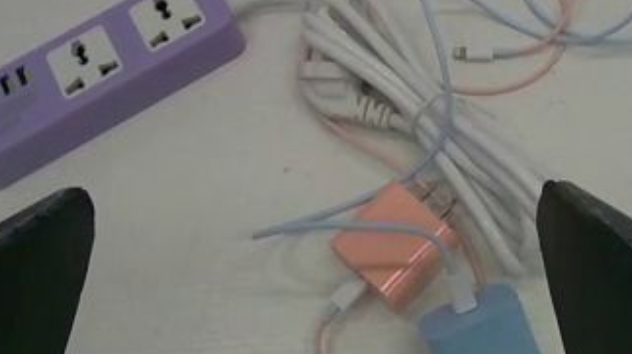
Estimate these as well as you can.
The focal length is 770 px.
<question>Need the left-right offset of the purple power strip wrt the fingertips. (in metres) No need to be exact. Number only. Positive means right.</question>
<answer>-0.11</answer>
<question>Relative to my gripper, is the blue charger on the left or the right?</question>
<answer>right</answer>
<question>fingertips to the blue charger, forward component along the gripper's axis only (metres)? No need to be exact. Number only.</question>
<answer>0.04</answer>
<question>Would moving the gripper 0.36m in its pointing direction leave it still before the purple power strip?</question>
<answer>No.</answer>
